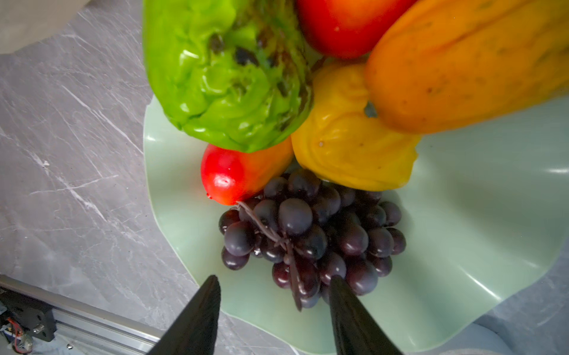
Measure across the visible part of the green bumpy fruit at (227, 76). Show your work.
Actual span ≈ 5.9 cm
Edge pixels: (148, 76), (310, 76)
Span in pixels = 310 - 148 = 162 px
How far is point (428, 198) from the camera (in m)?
0.141
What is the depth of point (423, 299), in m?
0.132
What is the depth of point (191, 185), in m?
0.141
